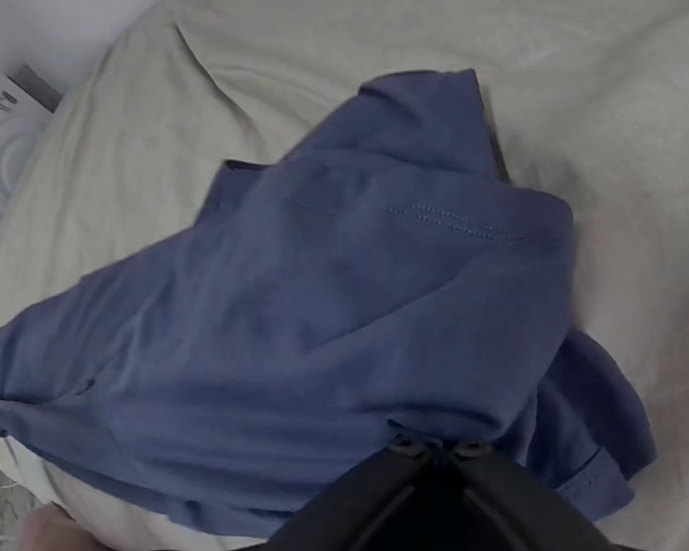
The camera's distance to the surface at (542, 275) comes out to 12 centimetres.
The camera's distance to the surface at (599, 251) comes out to 12 centimetres.
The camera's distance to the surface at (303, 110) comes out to 24 centimetres.
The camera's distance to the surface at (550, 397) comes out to 11 centimetres.
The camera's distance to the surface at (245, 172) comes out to 22 centimetres.
